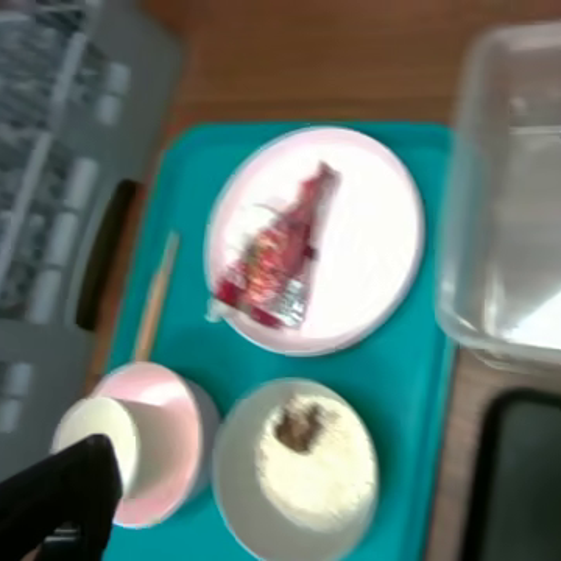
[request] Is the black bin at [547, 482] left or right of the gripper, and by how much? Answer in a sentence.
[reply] The horizontal offset in the image from the tool tip to the black bin at [547, 482] is 121 mm to the right.
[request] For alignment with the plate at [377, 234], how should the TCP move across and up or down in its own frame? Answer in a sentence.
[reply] The in-plane displacement from the gripper axis to the plate at [377, 234] amounts to 15 mm to the right and 60 mm down.
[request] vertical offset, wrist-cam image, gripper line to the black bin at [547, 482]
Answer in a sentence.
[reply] For the arm to point straight at the black bin at [547, 482], its up/down shift in the gripper's own frame is 181 mm down.
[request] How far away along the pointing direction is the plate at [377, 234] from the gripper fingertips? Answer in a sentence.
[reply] The approach depth from the fingertips to the plate at [377, 234] is about 296 mm.
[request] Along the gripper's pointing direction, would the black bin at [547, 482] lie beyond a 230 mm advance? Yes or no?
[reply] no
